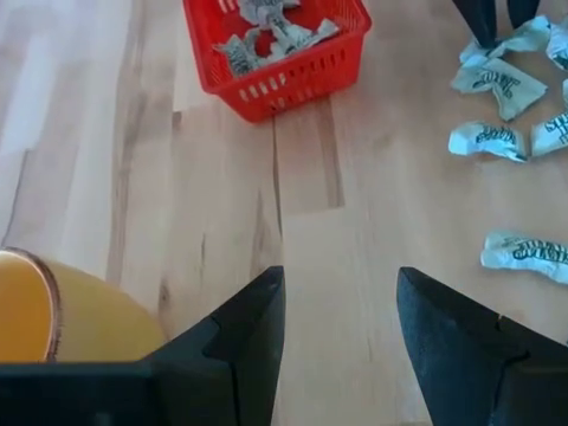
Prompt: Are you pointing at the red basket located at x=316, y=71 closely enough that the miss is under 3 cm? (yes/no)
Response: no

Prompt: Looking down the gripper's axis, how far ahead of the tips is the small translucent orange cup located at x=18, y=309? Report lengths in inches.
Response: About 2.7 in along the axis.

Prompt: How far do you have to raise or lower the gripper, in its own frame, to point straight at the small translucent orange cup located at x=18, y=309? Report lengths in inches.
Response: Go 2.2 in down.

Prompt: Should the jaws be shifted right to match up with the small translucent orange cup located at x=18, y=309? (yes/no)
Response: no

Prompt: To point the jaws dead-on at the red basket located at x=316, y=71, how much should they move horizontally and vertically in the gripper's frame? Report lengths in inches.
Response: You'd move 0.2 in left and 2.3 in up.

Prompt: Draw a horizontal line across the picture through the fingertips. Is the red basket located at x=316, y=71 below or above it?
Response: The red basket located at x=316, y=71 appears above the fingertips in the picture.

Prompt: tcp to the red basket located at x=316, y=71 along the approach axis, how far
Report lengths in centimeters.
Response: Approx. 17.6 cm.

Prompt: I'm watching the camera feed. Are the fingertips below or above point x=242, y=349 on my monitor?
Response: In the picture, the fingertips are above point x=242, y=349.

